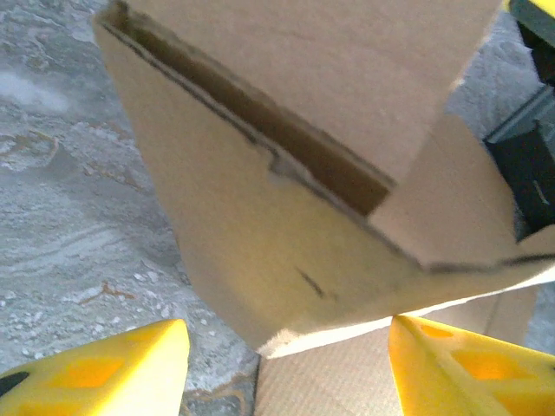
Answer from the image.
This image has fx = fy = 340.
(1) Estimate the camera's range to point x=516, y=139. [centimeters] Digits only.
Solution: 26.8
(2) Estimate the camera's range to point x=52, y=197. [centimeters] Digits only.
Solution: 14.2
(3) Estimate the camera's range to point x=46, y=259. [centimeters] Digits only.
Solution: 13.7
(4) Estimate the camera's range to point x=315, y=396. [centimeters] Digits only.
Solution: 17.8
(5) Estimate the camera's range to point x=192, y=321. [centimeters] Digits only.
Solution: 15.8
(6) Estimate the camera's range to point x=513, y=77. [centimeters] Digits only.
Solution: 32.9
